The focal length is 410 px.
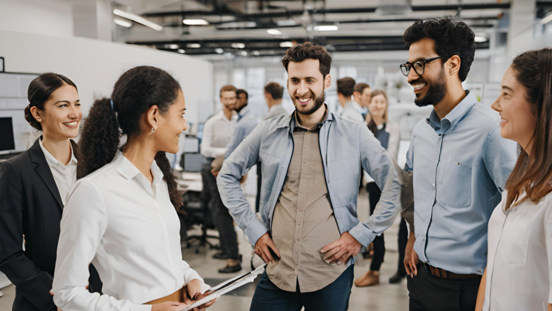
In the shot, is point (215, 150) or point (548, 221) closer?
point (548, 221)

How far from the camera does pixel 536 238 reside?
1157 millimetres

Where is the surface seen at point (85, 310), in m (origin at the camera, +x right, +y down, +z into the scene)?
(-0.51, 0.41, 1.08)

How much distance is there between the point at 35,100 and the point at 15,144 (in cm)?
363

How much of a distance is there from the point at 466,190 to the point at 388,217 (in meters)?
0.39

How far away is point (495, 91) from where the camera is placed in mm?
6631

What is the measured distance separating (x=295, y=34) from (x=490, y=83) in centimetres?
716

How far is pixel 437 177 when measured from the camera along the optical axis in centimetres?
173

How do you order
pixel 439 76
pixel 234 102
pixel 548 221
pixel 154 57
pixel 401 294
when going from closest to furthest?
pixel 548 221, pixel 439 76, pixel 401 294, pixel 234 102, pixel 154 57

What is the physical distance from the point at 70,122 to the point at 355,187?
1337mm

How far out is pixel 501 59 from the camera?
915cm

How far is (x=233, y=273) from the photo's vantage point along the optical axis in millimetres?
4558

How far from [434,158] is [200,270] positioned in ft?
11.5

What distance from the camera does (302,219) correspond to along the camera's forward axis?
1.86m

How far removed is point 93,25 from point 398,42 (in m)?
8.40

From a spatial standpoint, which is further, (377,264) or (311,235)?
(377,264)

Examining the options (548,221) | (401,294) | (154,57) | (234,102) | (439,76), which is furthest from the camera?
(154,57)

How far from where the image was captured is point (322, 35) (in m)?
12.2

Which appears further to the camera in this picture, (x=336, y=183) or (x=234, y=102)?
(x=234, y=102)

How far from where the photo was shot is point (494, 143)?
1.59m

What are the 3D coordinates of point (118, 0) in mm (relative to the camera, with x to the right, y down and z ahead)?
(-3449, -3375, 8905)

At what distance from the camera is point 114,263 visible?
1.16 metres

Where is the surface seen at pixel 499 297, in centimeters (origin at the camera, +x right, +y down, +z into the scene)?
(70, 45, 127)
